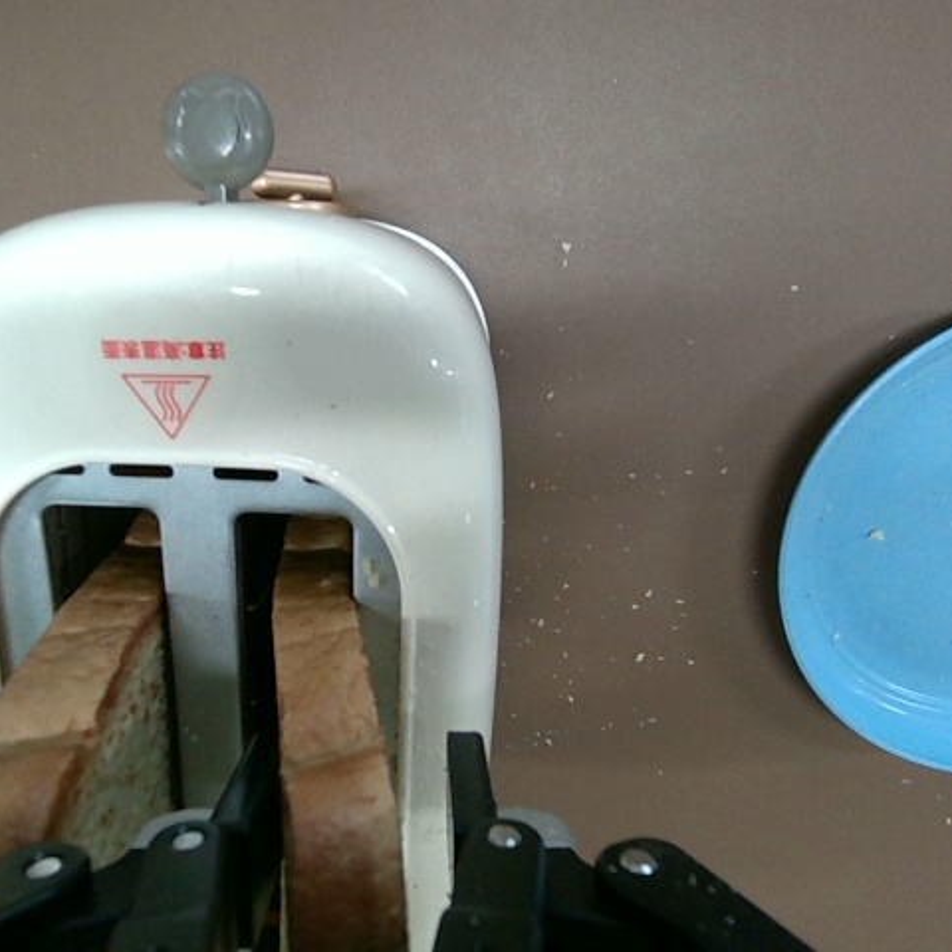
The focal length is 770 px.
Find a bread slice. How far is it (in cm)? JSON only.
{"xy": [342, 863], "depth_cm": 11.4}
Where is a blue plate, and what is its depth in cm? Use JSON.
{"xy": [915, 526], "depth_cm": 30.9}
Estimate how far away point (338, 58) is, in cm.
27.8
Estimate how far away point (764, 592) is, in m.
0.327
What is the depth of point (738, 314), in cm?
29.6
